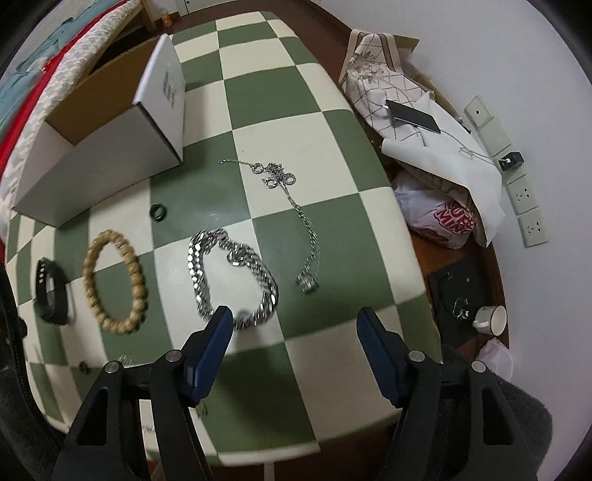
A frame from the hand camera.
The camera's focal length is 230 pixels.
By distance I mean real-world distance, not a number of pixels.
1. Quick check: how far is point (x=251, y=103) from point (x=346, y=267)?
6.1 in
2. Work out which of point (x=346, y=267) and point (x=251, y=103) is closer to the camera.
point (x=346, y=267)
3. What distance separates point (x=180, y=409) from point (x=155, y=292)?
4.3 in
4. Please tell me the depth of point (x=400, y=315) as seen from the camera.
5.3 in
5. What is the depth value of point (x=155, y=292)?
5.3 in
